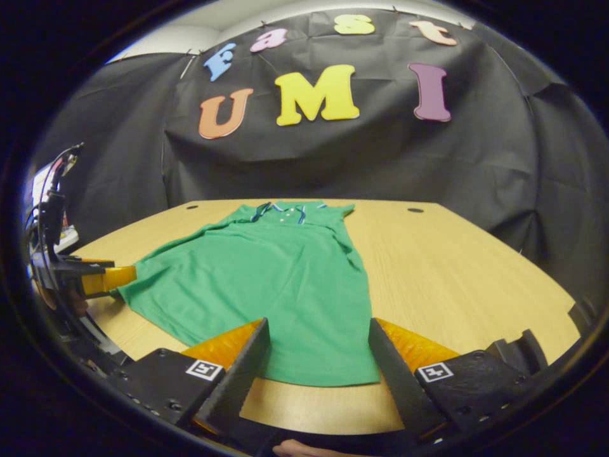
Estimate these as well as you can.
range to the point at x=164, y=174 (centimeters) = 96
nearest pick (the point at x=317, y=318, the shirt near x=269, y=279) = point at x=317, y=318
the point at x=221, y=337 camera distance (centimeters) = 11
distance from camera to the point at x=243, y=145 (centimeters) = 84
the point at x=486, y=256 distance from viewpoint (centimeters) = 26
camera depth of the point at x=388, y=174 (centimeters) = 70
